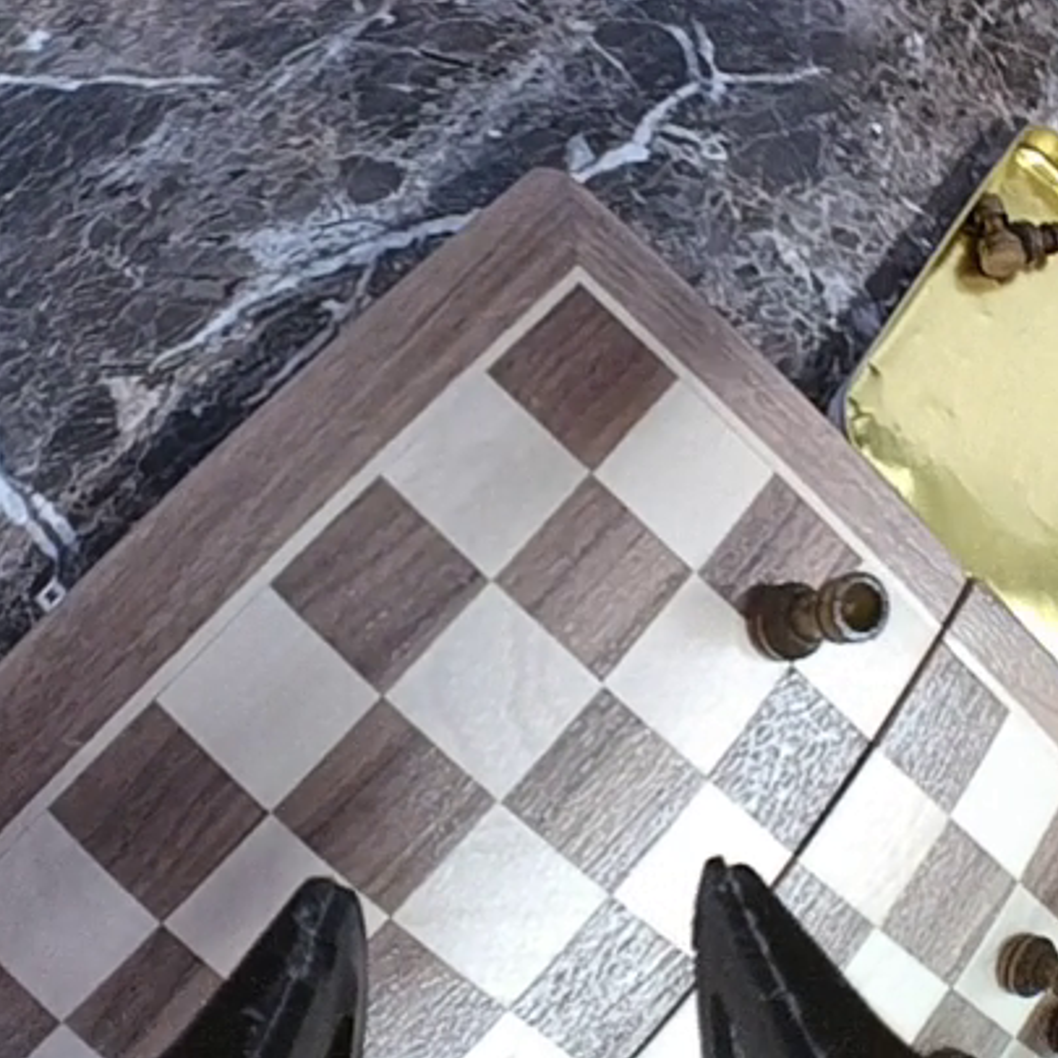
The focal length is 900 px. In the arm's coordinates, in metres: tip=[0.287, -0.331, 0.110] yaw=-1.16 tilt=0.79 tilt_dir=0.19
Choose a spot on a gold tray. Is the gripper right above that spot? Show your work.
Gold tray: pixel (1041, 419)
Spot straight below the gripper: (455, 850)
Error right in the image ≈ 0.183 m
Error up in the image ≈ 0.106 m
Image right, in the arm's axes = (cos(yaw), sin(yaw)) = (cos(-1.16), sin(-1.16)) = (0.399, -0.917)
Image up, in the arm's axes = (-sin(yaw), cos(yaw)) = (0.917, 0.399)
Move = error right * image right + error up * image up = 0.183 * (0.399, -0.917) + 0.106 * (0.917, 0.399) = (0.170, -0.126) m
New position = tip + move = (0.287, -0.331) + (0.170, -0.126) = (0.457, -0.457) m
Length of the move = sqrt(0.170^2 + (-0.126)^2) = 0.212 m
Lined up (within 0.02 m)? 0.212 >= 0.02, so no
